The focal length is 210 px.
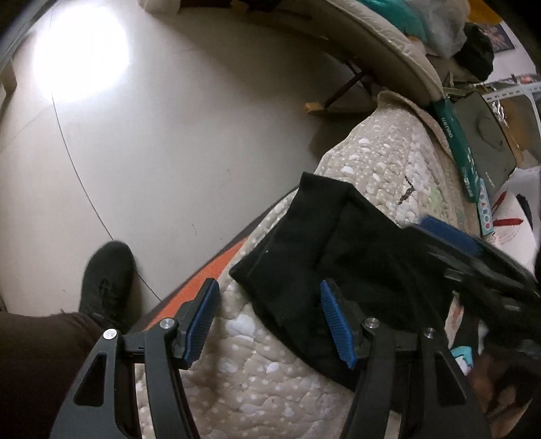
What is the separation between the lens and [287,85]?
0.641 metres

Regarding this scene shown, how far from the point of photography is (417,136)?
0.306 m

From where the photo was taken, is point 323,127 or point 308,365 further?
point 323,127

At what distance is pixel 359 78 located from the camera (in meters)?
0.478

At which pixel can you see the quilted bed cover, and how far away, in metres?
(379, 159), 0.228 metres

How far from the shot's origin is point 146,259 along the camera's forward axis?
0.349 m

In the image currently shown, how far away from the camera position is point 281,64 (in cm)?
64.9

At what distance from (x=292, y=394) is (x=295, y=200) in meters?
0.129

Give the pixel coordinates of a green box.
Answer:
(456, 138)

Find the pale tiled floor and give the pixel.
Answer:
(151,135)

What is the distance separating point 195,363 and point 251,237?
98mm

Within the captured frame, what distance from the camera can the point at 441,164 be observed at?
16.75 inches

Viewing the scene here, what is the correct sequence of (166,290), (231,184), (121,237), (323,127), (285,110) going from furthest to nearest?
(323,127) > (285,110) > (231,184) > (166,290) > (121,237)

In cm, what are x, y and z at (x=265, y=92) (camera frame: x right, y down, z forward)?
(-1.4, -43.7, 57.4)

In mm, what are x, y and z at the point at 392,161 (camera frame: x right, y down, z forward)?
(164, -88, 232)

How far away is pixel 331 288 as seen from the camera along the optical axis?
0.103m

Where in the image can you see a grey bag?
[486, 135]

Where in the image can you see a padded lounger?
(372,37)

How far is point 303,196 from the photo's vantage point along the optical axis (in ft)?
0.451

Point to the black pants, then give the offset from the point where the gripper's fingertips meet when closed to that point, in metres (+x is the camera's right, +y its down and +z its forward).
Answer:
(338, 250), offset (0.044, -0.020, -0.004)

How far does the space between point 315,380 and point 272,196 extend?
46.6 cm

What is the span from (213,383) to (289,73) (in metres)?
0.915
